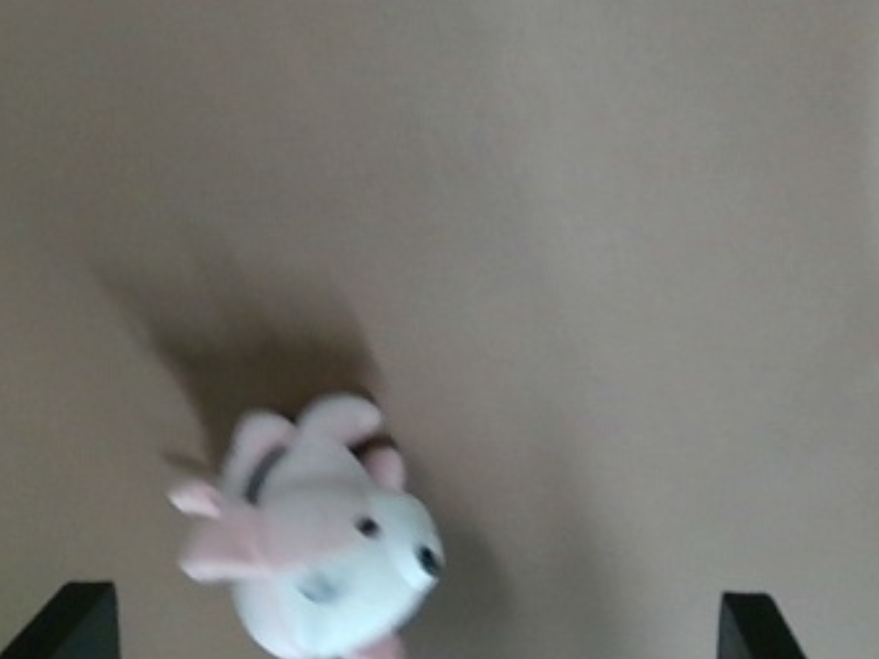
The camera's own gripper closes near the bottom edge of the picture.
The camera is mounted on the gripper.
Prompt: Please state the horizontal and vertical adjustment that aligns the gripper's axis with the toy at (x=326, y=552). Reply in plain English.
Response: Shift 76 mm to the left and 127 mm down.

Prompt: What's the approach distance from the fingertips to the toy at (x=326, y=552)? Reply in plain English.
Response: I'd say 382 mm.

